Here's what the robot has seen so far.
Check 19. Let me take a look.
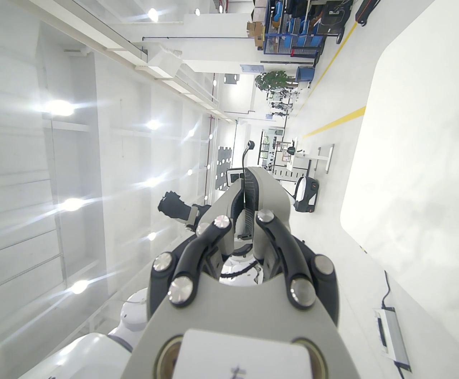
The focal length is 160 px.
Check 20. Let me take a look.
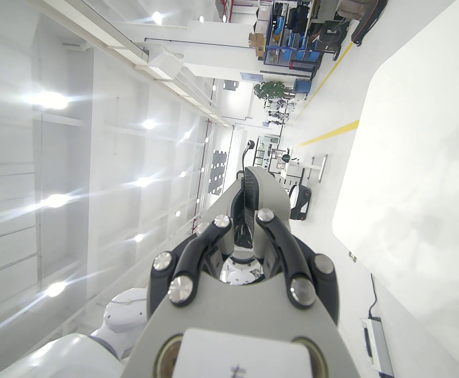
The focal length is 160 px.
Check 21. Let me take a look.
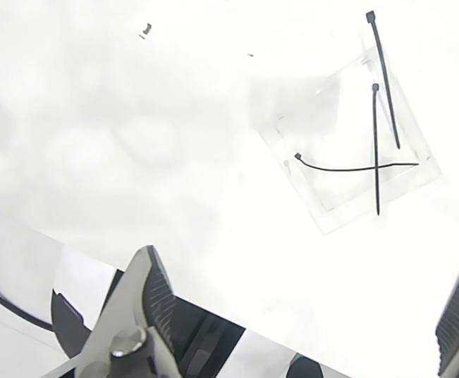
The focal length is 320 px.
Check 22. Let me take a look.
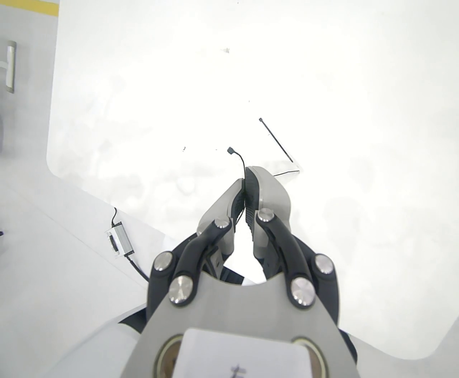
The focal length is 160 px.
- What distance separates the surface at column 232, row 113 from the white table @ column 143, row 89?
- 0.23 m
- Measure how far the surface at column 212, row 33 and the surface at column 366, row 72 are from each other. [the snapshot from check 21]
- 0.11 m
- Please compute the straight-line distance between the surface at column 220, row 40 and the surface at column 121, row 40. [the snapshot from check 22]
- 0.26 m
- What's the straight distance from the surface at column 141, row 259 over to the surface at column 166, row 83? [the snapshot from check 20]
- 5.94 m
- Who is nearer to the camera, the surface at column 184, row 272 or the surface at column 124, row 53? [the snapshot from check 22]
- the surface at column 184, row 272
